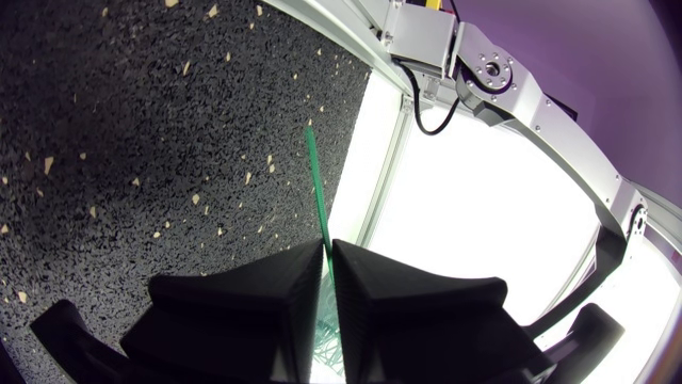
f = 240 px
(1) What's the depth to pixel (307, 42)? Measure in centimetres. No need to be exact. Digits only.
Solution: 14
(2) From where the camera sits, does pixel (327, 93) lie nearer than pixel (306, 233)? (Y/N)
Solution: Y.
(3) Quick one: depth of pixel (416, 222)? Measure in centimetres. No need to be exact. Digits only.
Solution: 66
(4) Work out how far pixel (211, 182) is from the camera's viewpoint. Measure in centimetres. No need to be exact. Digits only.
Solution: 11
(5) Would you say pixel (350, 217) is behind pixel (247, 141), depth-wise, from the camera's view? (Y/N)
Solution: Y.
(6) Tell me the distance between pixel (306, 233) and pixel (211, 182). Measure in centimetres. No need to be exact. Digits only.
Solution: 16
